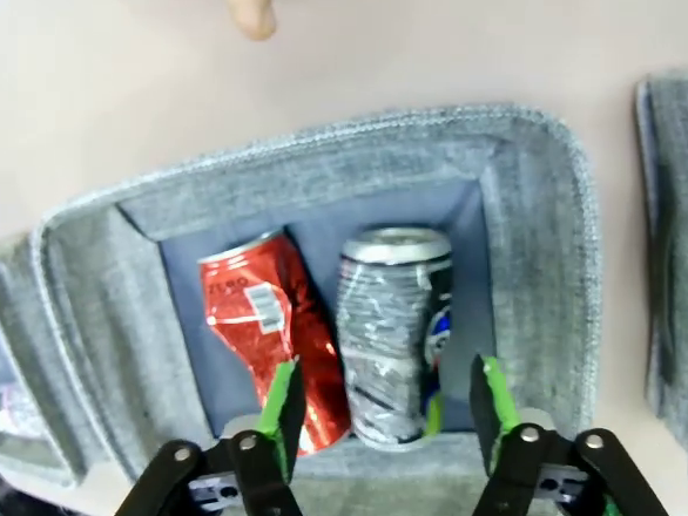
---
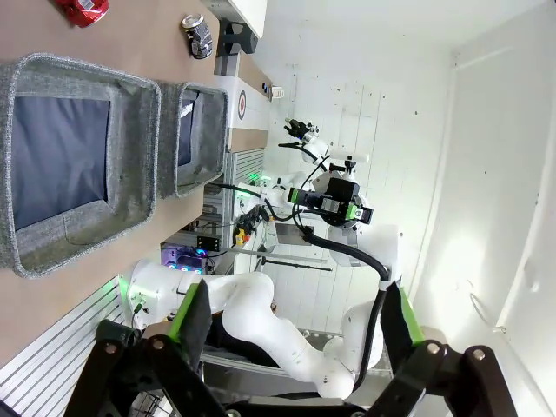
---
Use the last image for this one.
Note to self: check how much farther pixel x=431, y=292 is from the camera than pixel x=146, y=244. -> Approximately 2404 millimetres.
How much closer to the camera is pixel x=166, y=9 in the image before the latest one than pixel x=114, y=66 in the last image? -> 182 millimetres.
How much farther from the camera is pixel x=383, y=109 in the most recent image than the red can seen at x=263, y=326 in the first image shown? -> 2872 millimetres.
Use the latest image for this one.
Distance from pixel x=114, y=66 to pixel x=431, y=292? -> Approximately 3390 millimetres.
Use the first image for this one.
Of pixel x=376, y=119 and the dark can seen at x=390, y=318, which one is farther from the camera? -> The dark can seen at x=390, y=318.
